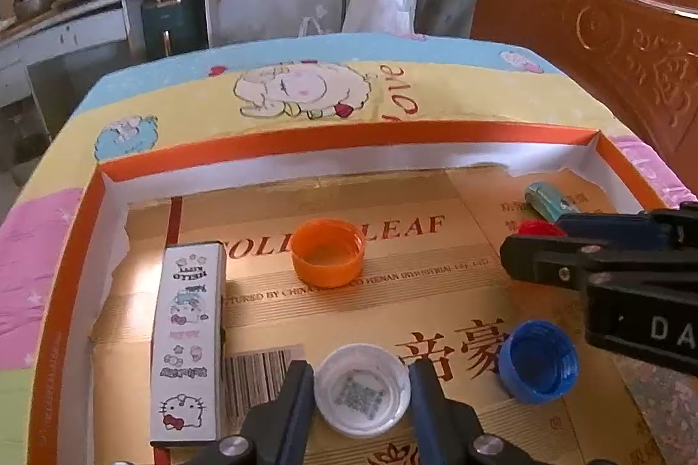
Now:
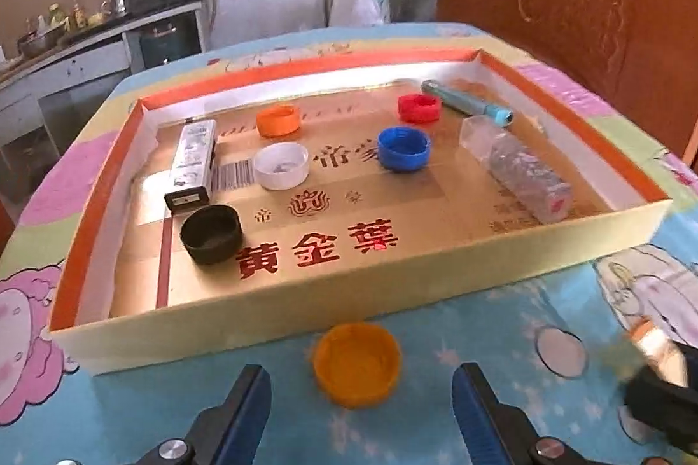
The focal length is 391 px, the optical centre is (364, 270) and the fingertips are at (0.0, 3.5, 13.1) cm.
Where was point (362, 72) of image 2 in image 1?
[441, 150]
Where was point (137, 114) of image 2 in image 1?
[96, 190]
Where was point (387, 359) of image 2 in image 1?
out of view
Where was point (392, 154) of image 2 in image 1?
[524, 386]
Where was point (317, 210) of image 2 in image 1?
out of view
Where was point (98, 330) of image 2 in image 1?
out of view
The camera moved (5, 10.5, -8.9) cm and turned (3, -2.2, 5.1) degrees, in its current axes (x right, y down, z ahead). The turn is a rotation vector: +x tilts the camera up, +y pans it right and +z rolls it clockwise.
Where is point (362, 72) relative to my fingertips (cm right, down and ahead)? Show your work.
In image 1: (441, 150)
Lens distortion: too large to triangulate
Depth by eye ≈ 29.5 cm
Right of the camera ≈ -0.1 cm
Down from the camera ≈ -16.5 cm
From the fingertips = (right, down, depth) - fingertips = (-0.1, -16.5, 29.5) - (0.0, 3.5, 13.1) = (-0.1, -20.0, 16.4) cm
Between the fingers? no
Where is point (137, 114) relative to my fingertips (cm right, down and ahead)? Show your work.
In image 1: (96, 190)
Lens distortion: too large to triangulate
Depth by eye ≈ 24.7 cm
Right of the camera ≈ -17.6 cm
Down from the camera ≈ -12.1 cm
From the fingertips = (right, down, depth) - fingertips = (-17.6, -12.1, 24.7) - (0.0, 3.5, 13.1) = (-17.6, -15.6, 11.6) cm
Between the fingers? no
